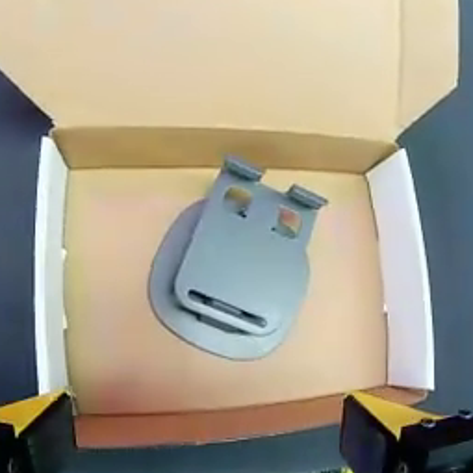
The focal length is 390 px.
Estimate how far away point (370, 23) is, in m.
0.171
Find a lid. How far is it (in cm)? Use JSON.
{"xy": [216, 8], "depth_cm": 16.2}
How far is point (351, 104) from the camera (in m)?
0.190
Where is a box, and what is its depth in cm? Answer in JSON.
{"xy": [110, 308], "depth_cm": 19.9}
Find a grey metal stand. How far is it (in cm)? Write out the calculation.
Pixel: (234, 277)
Edges: (198, 349), (269, 186)
Span in the image = sqrt((269 - 198)**2 + (349 - 186)**2) = 178 px
Physical span ~ 9.3 cm
Distance = focal length * physical span / span in the image = 390 * 9.3 / 178 = 20.4 cm
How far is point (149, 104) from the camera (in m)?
0.177
